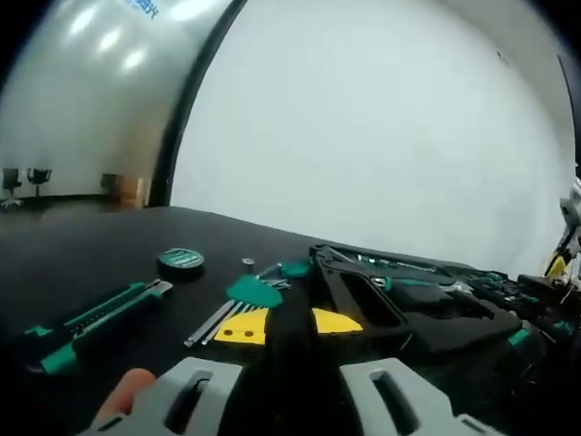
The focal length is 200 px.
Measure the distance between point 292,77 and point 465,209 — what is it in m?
0.83

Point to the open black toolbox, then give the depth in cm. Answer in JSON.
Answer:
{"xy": [417, 302], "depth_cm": 15.7}

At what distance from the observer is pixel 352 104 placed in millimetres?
581

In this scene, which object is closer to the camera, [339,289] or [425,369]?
[425,369]

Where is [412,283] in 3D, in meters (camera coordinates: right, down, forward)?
(0.150, 0.080, 0.210)

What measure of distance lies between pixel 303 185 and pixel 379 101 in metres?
0.40

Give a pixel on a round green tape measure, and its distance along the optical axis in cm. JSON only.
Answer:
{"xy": [181, 260], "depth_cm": 19.1}

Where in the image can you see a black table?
(70, 249)

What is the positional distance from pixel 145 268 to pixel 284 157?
0.52 metres

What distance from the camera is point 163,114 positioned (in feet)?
1.72

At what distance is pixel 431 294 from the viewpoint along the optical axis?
0.18 metres

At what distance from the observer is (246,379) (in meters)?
0.06

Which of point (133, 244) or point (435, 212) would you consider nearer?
point (133, 244)

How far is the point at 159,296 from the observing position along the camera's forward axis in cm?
12.8

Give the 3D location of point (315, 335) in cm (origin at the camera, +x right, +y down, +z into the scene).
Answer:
(1.2, 5.6, 8.5)

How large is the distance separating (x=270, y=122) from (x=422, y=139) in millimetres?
535

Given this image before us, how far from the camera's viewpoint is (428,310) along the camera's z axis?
0.15 metres

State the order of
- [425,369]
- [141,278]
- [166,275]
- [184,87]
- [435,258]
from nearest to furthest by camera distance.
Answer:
[425,369] < [141,278] < [166,275] < [184,87] < [435,258]

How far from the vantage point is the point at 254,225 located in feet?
1.84

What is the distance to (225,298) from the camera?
16.6cm
